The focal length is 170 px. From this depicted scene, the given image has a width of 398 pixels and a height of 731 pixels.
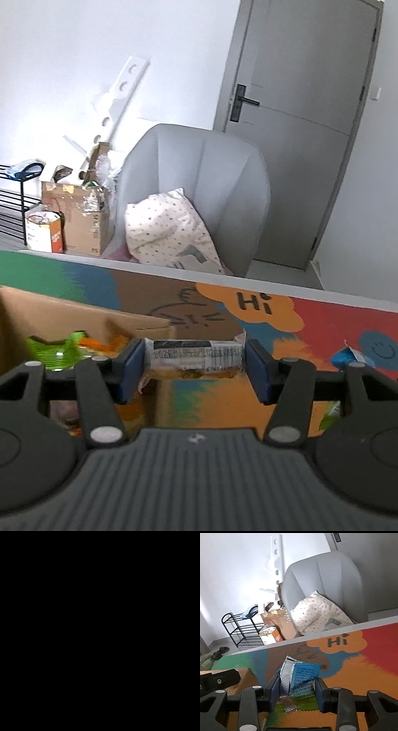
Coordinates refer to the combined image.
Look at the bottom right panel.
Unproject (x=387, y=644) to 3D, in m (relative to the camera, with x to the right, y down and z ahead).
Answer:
(0.196, 0.026, 0.339)

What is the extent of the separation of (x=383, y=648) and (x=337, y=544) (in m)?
1.56

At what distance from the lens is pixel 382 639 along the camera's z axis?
36.2 centimetres

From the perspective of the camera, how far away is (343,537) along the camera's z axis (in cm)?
150.5

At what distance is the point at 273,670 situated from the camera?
41.8 cm

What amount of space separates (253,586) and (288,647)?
1.76 metres

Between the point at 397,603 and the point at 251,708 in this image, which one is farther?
the point at 397,603

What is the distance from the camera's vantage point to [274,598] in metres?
1.84

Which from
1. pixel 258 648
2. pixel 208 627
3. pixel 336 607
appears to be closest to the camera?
pixel 258 648

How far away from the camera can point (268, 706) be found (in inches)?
3.68

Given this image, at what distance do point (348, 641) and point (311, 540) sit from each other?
1.55 m

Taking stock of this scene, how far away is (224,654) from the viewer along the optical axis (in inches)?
93.28

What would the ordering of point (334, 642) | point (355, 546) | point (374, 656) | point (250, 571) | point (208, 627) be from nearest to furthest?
point (374, 656), point (334, 642), point (355, 546), point (250, 571), point (208, 627)

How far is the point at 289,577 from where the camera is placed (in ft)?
3.21

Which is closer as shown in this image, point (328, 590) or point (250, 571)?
point (328, 590)

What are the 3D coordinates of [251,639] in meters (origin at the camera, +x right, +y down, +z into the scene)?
(-0.683, 0.106, 2.380)

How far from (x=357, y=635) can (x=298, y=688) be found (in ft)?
1.04

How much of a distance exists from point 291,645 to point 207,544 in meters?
2.20

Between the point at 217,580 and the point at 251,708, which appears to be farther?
the point at 217,580

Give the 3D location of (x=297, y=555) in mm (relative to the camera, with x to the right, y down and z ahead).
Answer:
(-11, -833, 1723)

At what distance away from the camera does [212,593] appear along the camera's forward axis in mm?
2255

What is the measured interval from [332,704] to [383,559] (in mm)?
1853

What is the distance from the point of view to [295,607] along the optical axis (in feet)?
3.20
